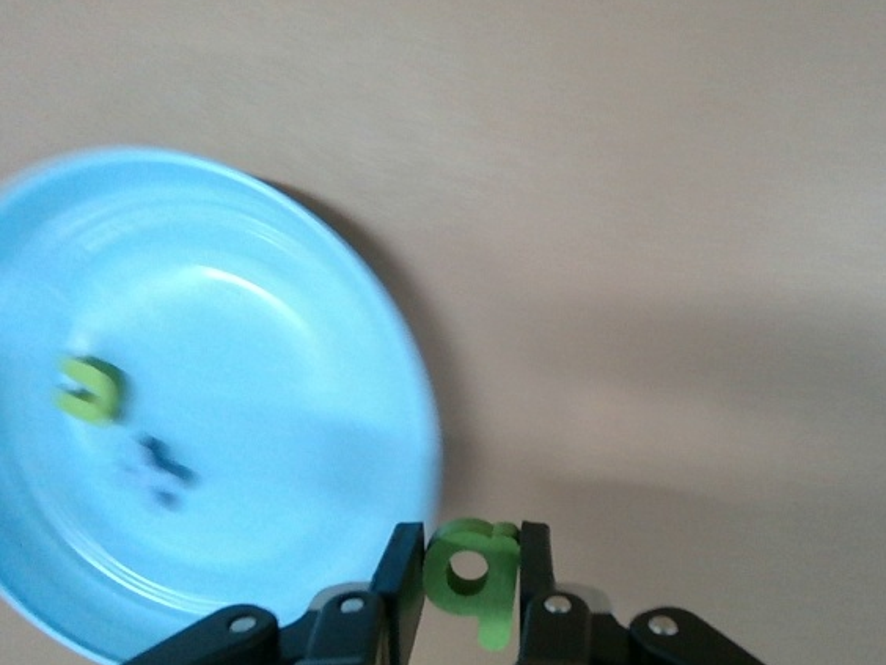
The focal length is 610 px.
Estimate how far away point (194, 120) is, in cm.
22.2
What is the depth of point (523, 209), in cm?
21.4
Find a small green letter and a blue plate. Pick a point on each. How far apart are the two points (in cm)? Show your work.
Small green letter: at (96, 403), depth ≈ 23.2 cm
Blue plate: at (253, 473), depth ≈ 23.6 cm
Gap across the image ≈ 6.6 cm
Depth gap = 23.6 - 23.2 = 0.4 cm
Total distance = √(gap across the image² + depth gap²) = √(6.6² + 0.4²) = 6.6 cm
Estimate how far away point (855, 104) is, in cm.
19.7
